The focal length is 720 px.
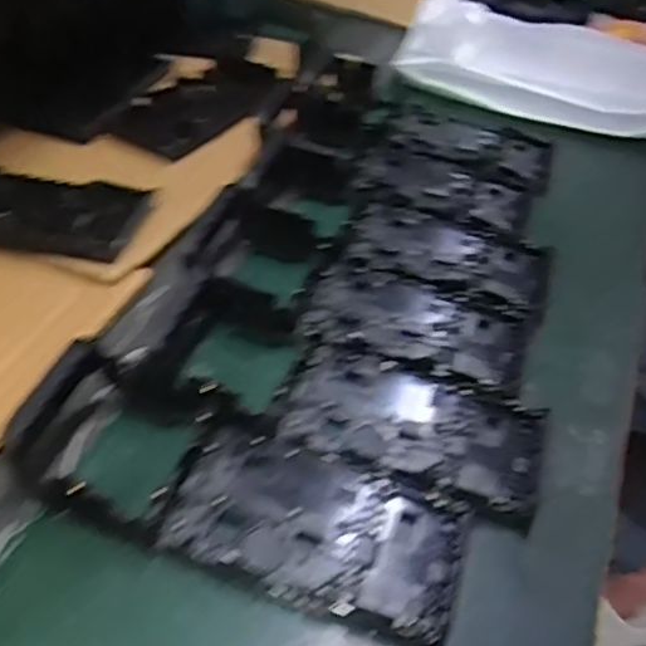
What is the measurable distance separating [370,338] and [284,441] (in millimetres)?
92

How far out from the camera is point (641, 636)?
102.4cm

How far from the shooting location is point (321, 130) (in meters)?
0.600

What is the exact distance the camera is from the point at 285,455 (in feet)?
1.219

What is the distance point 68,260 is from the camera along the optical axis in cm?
45.5

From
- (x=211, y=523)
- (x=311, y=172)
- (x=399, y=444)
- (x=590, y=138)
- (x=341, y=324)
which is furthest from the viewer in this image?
(x=590, y=138)

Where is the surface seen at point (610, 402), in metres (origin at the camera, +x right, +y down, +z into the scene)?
(0.171, 0.048, 0.430)

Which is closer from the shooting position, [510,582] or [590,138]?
[510,582]

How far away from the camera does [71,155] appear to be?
1.781 feet

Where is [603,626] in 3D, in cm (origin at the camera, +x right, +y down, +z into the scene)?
(40.2, 43.4, 102.9)

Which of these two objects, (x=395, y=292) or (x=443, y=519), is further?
(x=395, y=292)

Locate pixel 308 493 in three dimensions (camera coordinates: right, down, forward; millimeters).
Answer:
(-7, 85, 357)

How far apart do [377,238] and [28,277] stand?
237mm

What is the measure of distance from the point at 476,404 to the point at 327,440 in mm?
92

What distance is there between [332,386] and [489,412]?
91 mm

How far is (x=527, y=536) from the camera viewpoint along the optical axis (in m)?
0.364

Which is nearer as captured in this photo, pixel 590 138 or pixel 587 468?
pixel 587 468

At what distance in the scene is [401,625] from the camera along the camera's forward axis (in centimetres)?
31.3

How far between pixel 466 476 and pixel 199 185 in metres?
0.276

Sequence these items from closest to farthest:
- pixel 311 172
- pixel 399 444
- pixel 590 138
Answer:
pixel 399 444
pixel 311 172
pixel 590 138

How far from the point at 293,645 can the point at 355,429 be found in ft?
0.390

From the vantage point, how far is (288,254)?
48.5 centimetres

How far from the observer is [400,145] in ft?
2.002
